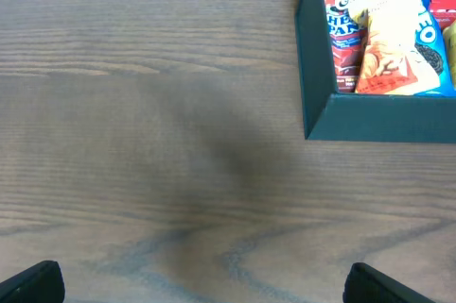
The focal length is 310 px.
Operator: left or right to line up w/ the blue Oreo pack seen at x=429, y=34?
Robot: Right.
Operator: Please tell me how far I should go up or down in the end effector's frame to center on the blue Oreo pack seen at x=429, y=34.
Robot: 62 mm up.
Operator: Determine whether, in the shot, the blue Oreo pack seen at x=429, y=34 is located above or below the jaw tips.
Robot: Above.
